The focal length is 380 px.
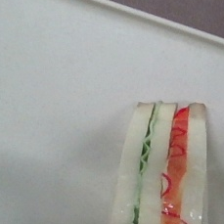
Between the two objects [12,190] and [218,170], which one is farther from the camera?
[12,190]

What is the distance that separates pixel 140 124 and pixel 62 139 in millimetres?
68

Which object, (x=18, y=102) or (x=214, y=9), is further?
(x=18, y=102)

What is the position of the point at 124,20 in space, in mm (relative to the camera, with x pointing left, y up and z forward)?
(-9, 58, 255)

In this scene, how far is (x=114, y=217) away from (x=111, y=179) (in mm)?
81

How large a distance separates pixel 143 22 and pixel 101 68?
0.134 feet

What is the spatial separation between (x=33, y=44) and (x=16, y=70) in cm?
2.2

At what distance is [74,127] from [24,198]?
2.58 inches

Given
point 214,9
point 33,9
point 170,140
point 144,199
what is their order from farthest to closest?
point 33,9
point 214,9
point 170,140
point 144,199

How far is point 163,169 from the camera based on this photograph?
19.4cm

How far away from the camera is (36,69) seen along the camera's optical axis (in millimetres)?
271

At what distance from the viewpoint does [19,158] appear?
0.920ft

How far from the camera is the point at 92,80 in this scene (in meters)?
0.26

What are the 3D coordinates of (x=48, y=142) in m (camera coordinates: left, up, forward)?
(0.044, -0.022, 0.275)

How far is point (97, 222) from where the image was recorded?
0.902 feet

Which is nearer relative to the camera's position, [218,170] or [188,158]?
[188,158]

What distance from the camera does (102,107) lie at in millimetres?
265

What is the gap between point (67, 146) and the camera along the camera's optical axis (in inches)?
10.73

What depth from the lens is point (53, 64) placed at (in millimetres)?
268

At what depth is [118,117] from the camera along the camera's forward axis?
263 millimetres

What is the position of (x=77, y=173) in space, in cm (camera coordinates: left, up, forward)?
(2.4, -4.4, 27.3)

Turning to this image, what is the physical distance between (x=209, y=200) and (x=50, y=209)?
4.58 inches

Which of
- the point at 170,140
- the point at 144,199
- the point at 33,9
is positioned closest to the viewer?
the point at 144,199
